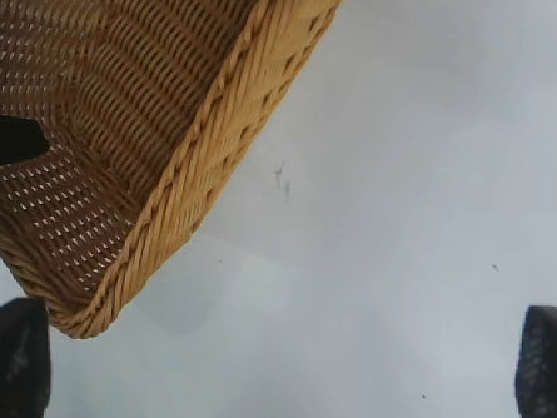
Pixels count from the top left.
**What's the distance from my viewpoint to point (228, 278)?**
~365 mm

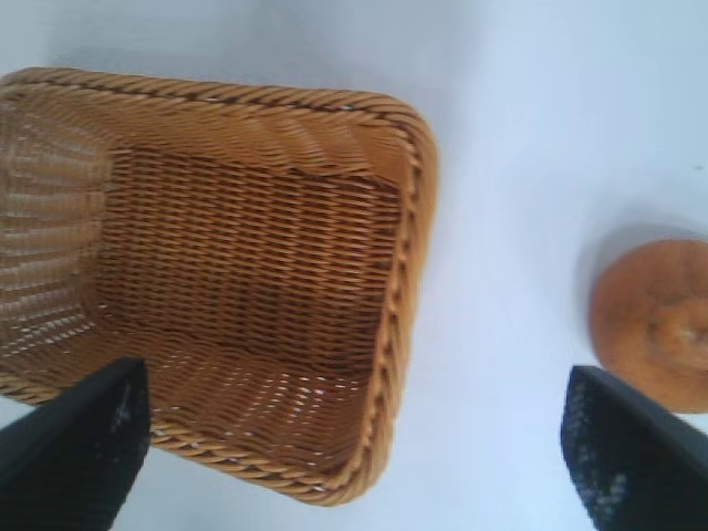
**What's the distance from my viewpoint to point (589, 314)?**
~302 mm

